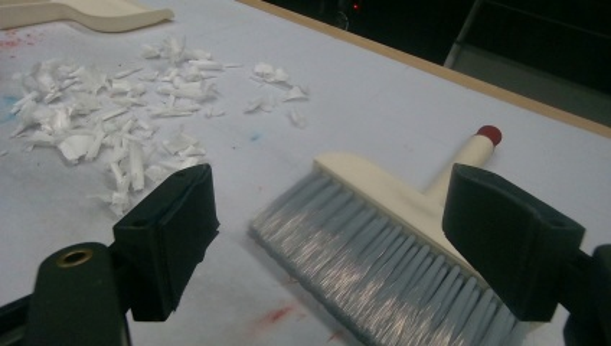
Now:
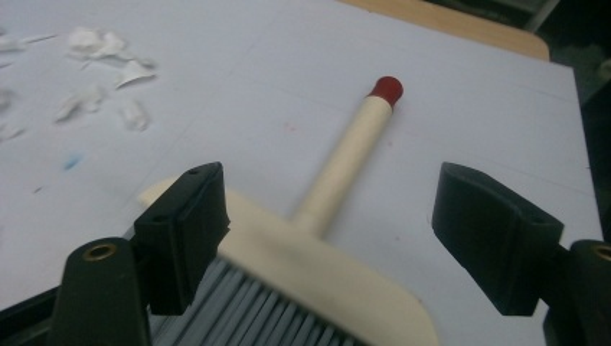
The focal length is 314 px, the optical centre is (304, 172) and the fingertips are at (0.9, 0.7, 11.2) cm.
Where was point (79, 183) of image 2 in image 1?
[261, 150]
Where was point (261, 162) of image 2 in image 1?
[388, 164]
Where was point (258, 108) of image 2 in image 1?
[384, 132]
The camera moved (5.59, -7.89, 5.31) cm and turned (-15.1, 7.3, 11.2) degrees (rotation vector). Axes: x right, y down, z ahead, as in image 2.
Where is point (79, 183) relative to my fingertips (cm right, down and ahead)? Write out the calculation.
In image 1: (261, 150)
Lens distortion: small
Without the rotation = (261, 150) rotated by (15.1, -7.3, -11.2) degrees = (204, 76)
Disparity in x = 204 - 79 = 125 px
Pixels from centre = 204 - 304 = -100 px
Depth = (focal length * move right - pixels from centre * move ahead) / disparity = (314 * 5.59 - (-100) * 5.31) / 125 = (1755.26 - (-531)) / 125 = 2286.26 / 125 = 18.3 cm
Right of the camera = (x - centre x) * depth / focal length = (79 - 304) * 18.3 / 314 = -13.1 cm
Down from the camera = (y - centre y) * depth / focal length = (183 - 172) * 18.3 / 314 = 0.6 cm
From the fingertips = (right, down, depth) - fingertips = (-13.1, 0.6, 18.3) - (0.9, 0.7, 11.2) = (-14.0, -0.1, 7.1) cm
Would the fingertips close on that exact spot? no
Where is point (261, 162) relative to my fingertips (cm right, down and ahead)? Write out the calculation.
In image 1: (388, 164)
Lens distortion: small
Without the rotation = (388, 164) rotated by (15.1, -7.3, -11.2) degrees = (338, 67)
Disparity in y = 67 - 162 = -95 px
Pixels from centre = 67 - 172 = -105 px
Depth = (focal length * move down - pixels from centre * move ahead) / disparity = (314 * (-7.89) - (-105) * 5.31) / (-95) = (-2477.46 - (-557.55)) / (-95) = -1919.91 / (-95) = 20.2 cm
Right of the camera = (x - centre x) * depth / focal length = (261 - 304) * 20.2 / 314 = -2.8 cm
Down from the camera = (y - centre y) * depth / focal length = (162 - 172) * 20.2 / 314 = -0.6 cm
From the fingertips = (right, down, depth) - fingertips = (-2.8, -0.6, 20.2) - (0.9, 0.7, 11.2) = (-3.7, -1.3, 9.0) cm
Would the fingertips close on that exact spot? no
